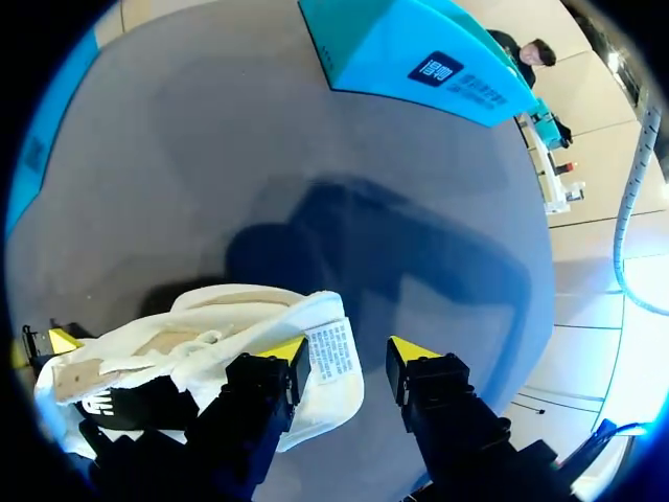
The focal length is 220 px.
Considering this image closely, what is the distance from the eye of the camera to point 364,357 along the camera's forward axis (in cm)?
19.0

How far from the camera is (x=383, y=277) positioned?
20.3 centimetres

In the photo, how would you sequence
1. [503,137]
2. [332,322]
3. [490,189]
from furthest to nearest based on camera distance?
1. [503,137]
2. [490,189]
3. [332,322]

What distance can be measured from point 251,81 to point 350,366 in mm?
267

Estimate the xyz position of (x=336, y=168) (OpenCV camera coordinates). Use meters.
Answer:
(-0.012, -0.080, 0.189)

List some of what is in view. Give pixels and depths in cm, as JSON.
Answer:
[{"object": "white tongue", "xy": [332, 357], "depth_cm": 11.5}]

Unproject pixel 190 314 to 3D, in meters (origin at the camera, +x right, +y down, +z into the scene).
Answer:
(-0.092, 0.033, 0.101)

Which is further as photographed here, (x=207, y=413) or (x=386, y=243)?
(x=386, y=243)

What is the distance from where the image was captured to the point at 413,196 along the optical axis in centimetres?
22.5

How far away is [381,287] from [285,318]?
4.53 inches

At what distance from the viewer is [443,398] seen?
6.6 centimetres

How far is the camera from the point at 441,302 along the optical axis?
23.5 centimetres

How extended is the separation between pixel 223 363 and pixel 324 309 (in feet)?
0.200

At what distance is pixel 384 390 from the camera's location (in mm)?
197

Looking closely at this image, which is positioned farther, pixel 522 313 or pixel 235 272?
pixel 522 313

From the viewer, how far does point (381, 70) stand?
6.63 inches

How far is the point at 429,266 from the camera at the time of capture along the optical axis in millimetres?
228

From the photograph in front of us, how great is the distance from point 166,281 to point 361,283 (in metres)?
0.165
